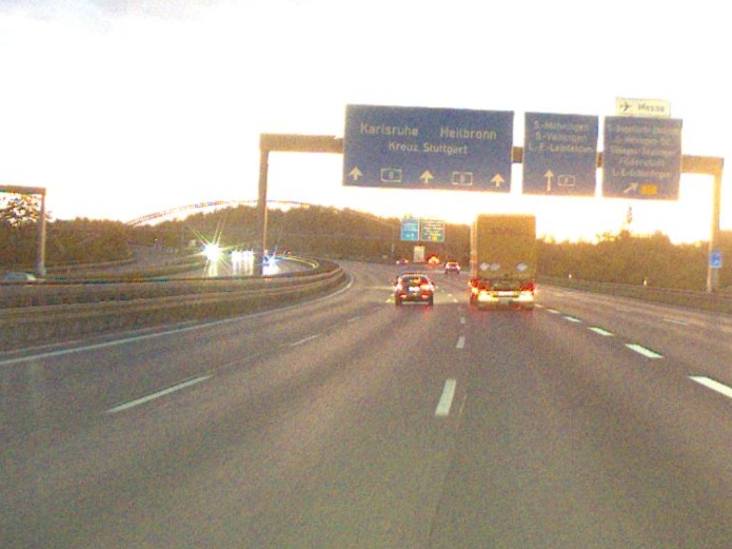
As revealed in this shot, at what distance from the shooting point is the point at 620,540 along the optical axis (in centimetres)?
1001

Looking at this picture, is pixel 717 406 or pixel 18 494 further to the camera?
pixel 717 406

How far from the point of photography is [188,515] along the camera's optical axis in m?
11.0

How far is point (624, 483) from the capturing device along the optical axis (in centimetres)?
1262

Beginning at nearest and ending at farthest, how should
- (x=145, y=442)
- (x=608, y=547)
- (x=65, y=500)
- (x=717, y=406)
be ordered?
(x=608, y=547)
(x=65, y=500)
(x=145, y=442)
(x=717, y=406)

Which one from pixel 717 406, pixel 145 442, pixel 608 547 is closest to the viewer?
pixel 608 547

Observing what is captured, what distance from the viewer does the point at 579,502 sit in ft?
38.0

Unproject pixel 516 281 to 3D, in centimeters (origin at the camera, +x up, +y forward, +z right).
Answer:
(-30, 7243, 647)

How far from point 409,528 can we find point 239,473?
322 centimetres

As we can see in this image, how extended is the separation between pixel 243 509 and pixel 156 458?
317cm

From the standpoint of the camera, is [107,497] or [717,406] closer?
[107,497]

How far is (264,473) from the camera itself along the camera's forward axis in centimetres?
1347

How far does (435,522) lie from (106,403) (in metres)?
10.4

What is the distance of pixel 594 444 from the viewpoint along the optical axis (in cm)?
1558

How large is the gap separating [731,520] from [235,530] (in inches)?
123

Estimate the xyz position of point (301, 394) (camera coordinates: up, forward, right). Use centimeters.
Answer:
(-148, 2205, -81)

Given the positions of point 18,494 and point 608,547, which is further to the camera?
point 18,494

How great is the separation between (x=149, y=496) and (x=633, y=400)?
1039cm

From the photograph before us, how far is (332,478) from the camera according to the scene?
13.0 m

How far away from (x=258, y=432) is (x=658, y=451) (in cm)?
405

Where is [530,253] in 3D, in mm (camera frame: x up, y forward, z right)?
(827, 71158, 6928)

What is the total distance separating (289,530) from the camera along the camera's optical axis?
1034 cm

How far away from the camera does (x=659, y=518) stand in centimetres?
1080
